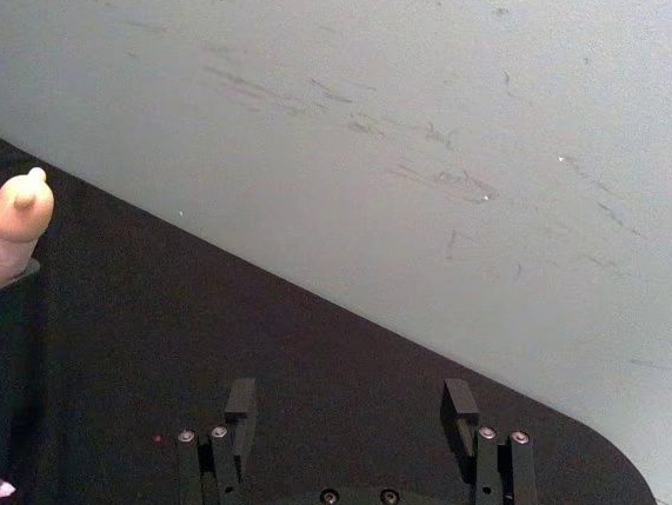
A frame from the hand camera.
In this image, the depth of the point at <287, 283> is roughly 449 mm.
Of the point at <293, 479> and the point at <384, 371>, the one in front from the camera's view is the point at <293, 479>.
The z-distance from the camera to the point at <215, 250> is 453 mm.
From the look of it, the point at <387, 247> is 426 mm from the camera.
The camera is separated from the point at <198, 268> by 424 mm.
